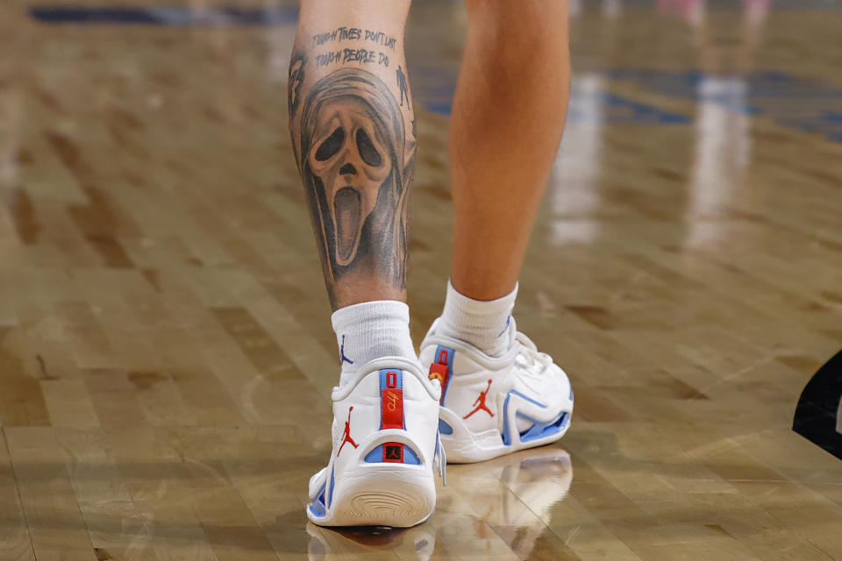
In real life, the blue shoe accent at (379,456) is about 4 centimeters long.
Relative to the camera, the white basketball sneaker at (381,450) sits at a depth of 153 centimeters.
